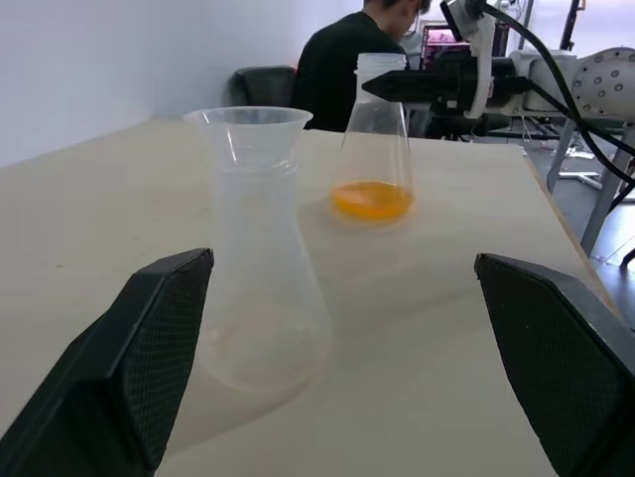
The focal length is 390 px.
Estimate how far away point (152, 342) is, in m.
0.065
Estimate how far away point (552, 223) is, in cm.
41.0
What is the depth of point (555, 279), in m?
0.073
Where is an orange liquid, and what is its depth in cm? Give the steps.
Position in the image: (371, 201)
Opposite edges: (333, 200), (412, 200)
Size in the image = 412 - 333 = 79 px
Physical size ~ 8.0 cm
Depth = focal length * physical size / size in the image = 390 * 8.0 / 79 = 39.5 cm
